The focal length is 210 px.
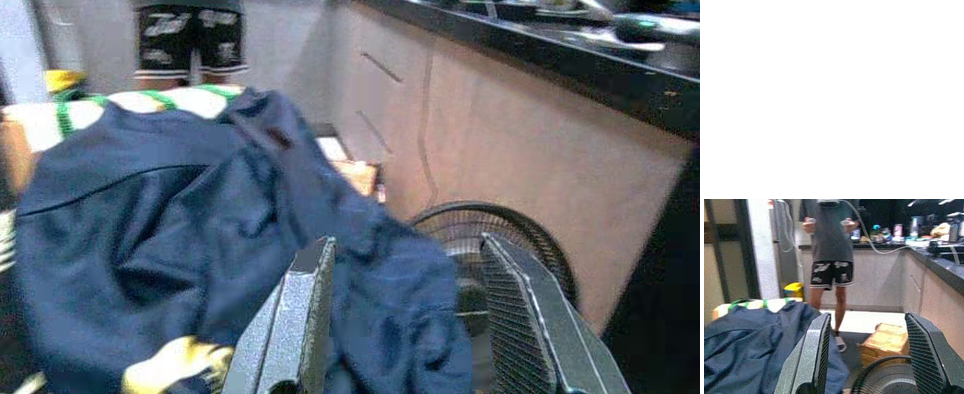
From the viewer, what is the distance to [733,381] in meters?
0.321

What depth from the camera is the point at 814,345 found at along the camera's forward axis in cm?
7.8

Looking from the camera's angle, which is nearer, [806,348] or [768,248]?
[806,348]

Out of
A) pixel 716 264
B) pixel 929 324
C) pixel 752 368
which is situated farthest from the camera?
pixel 716 264

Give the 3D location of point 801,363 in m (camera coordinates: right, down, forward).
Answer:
(-0.011, 0.022, 0.071)

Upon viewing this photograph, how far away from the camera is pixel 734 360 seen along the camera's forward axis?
35.8 cm

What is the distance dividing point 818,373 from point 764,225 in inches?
48.23

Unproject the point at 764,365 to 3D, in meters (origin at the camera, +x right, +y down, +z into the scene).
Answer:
(-0.112, 0.112, 0.350)

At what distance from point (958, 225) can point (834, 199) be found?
0.785 metres

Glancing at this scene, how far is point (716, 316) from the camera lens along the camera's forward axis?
553 millimetres

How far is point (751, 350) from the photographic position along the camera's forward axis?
38.2 cm

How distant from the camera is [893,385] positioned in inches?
21.75

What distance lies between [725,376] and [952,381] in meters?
0.358

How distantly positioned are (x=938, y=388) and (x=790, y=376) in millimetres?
50

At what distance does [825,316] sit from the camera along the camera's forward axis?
9.5 cm

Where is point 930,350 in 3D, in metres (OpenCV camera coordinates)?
(0.037, 0.020, 0.077)

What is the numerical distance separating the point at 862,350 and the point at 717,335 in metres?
0.923

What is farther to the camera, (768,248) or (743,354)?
(768,248)

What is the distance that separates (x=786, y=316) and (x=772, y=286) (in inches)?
31.76

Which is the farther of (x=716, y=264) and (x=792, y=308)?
(x=716, y=264)

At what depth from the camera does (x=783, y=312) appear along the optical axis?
492mm

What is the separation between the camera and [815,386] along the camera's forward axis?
66 mm

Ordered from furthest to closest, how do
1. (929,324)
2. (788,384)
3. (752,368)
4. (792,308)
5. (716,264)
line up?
(716,264)
(792,308)
(752,368)
(929,324)
(788,384)
